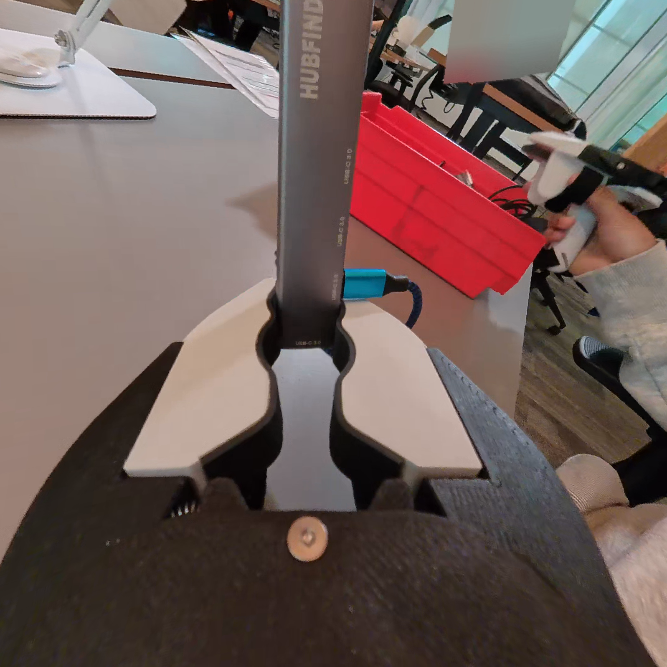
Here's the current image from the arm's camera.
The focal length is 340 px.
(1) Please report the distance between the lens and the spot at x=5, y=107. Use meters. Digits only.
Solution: 0.247
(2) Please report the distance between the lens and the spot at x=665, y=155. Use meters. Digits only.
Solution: 2.078
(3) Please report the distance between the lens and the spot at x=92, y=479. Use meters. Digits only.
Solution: 0.061
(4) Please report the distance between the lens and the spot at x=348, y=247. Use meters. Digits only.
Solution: 0.371
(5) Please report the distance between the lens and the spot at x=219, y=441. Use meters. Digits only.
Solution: 0.068
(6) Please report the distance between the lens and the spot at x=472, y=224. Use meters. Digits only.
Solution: 0.367
